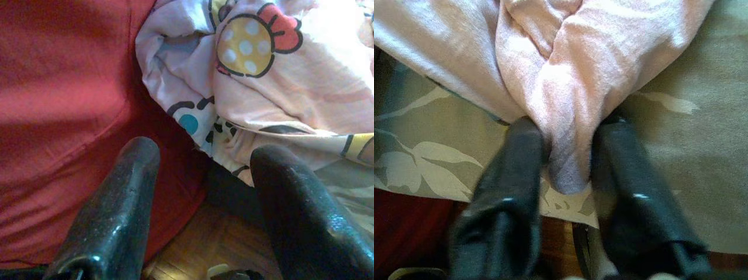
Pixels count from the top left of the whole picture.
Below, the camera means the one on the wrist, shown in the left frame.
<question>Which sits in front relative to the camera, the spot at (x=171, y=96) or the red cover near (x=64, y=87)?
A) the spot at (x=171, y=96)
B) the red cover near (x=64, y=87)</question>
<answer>B) the red cover near (x=64, y=87)</answer>
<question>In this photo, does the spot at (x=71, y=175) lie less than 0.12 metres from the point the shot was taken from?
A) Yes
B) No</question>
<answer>B) No</answer>
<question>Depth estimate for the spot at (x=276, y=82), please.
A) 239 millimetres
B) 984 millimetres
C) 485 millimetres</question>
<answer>A) 239 millimetres</answer>
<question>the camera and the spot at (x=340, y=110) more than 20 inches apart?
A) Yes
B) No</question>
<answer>B) No</answer>
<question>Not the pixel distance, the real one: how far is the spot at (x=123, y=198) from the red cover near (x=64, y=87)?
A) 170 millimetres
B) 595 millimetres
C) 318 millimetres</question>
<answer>A) 170 millimetres</answer>
